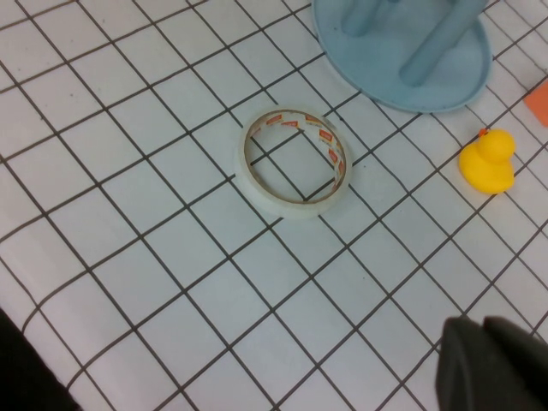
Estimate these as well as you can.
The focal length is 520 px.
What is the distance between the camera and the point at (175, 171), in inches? 15.2 inches.
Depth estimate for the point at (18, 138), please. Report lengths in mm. 364 millimetres.
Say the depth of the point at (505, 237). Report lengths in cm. 44.5 centimetres.
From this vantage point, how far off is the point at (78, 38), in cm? 40.8 centimetres.
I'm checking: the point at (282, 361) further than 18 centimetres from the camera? Yep.
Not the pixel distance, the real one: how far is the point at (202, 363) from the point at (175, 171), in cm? 14.0 centimetres.
